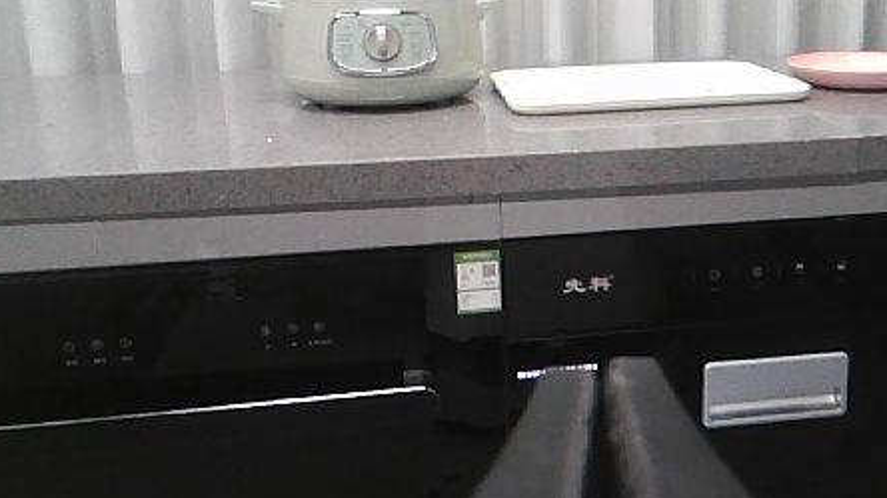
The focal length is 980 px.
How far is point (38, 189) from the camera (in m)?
0.89
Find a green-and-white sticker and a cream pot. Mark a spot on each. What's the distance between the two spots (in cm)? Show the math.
Green-and-white sticker: at (476, 267), depth ≈ 98.3 cm
Cream pot: at (364, 43), depth ≈ 111.1 cm
Difference across the image ≈ 27.9 cm
Depth difference = 111.1 - 98.3 = 12.8 cm
Straight-line distance = √(difference across the image² + depth difference²) = √(27.9² + 12.8²) = 30.7 cm
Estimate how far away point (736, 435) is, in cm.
108.2
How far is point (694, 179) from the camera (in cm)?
98.5
